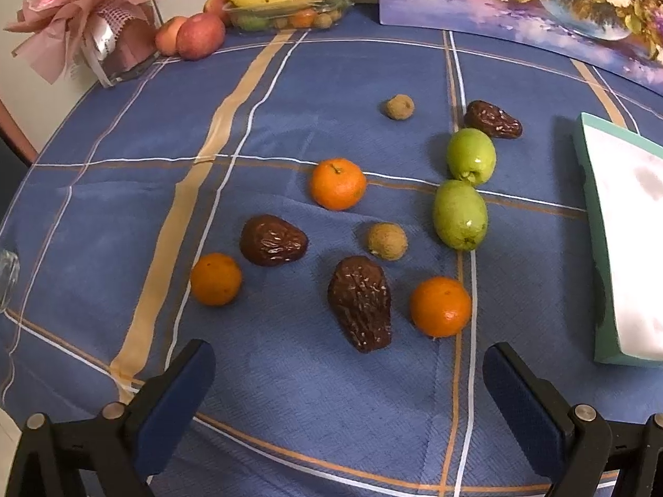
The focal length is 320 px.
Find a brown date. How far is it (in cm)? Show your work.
Pixel: (360, 293)
Edges: (347, 257), (375, 349)
Size in pixels = √((375 − 347)² + (349 − 257)²) = 96 px
Physical size ≈ 5.5 cm
Distance = focal length × physical size ÷ size in pixels = 320 × 5.5 ÷ 96 = 18.3 cm
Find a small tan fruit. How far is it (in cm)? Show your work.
Pixel: (386, 239)
Edges: (367, 241), (407, 241)
Size in pixels = 407 − 367 = 40 px
Physical size ≈ 2.5 cm
Distance = focal length × physical size ÷ size in pixels = 320 × 2.5 ÷ 40 = 20.0 cm
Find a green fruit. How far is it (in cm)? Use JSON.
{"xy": [459, 206], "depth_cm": 19.2}
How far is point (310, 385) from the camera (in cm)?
17.9
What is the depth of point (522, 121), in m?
0.266
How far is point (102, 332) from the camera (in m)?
0.200
